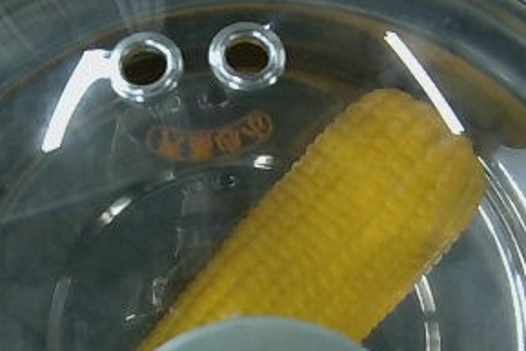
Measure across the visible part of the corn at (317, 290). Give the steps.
Real size ~ 4.9 cm
Opposite edges: (240, 222), (367, 334)
Size in pixels = sqrt((367 - 240)**2 + (334 - 222)**2) = 169 px
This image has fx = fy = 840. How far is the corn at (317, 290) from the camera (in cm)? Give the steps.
Depth = focal length * real size / size in pixels = 840 * 4.9 / 169 = 24.4 cm
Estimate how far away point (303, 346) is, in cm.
16.0
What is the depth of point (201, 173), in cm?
29.6
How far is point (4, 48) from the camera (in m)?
0.218
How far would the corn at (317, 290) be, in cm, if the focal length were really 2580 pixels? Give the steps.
Depth = focal length * real size / size in pixels = 2580 * 4.9 / 169 = 74.8 cm
